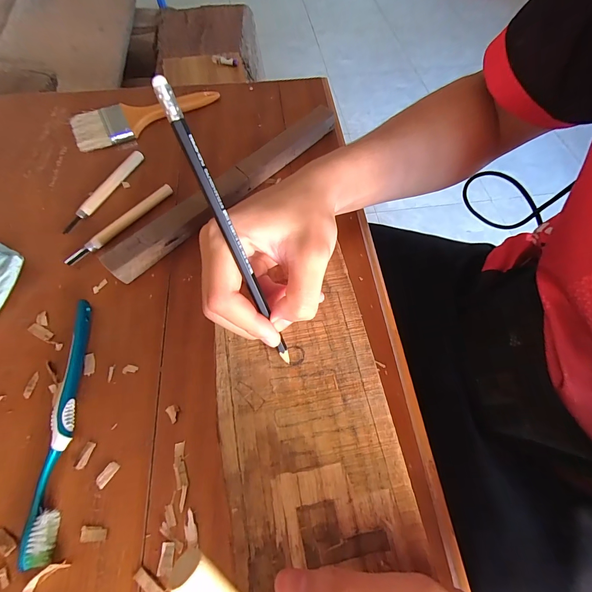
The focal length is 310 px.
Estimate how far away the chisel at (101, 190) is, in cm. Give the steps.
Edge pixels: (141, 152), (64, 233)
Real size across the view: about 12.4 cm
Size in pixels = sqrt((141 - 64)^2 + (233 - 152)^2) = 112 px
Depth = focal length * real size / size in pixels = 310 * 12.4 / 112 = 34.3 cm
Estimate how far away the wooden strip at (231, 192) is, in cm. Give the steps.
Edge pixels: (110, 272), (334, 119)
Real size across the view: about 30.0 cm
Size in pixels = sqrt((334 - 110)^2 + (272 - 119)^2) = 271 px
Depth = focal length * real size / size in pixels = 310 * 30.0 / 271 = 34.3 cm
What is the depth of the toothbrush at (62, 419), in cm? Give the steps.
Edge pixels: (91, 306), (27, 571)
Real size across the view: about 20.9 cm
Size in pixels = sqrt((91 - 27)^2 + (571 - 306)^2) = 273 px
Depth = focal length * real size / size in pixels = 310 * 20.9 / 273 = 23.7 cm
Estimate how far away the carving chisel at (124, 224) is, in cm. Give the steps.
Edge pixels: (68, 264), (170, 187)
Real size across the view: about 13.4 cm
Size in pixels = sqrt((170 - 68)^2 + (264 - 187)^2) = 128 px
Depth = focal length * real size / size in pixels = 310 * 13.4 / 128 = 32.5 cm
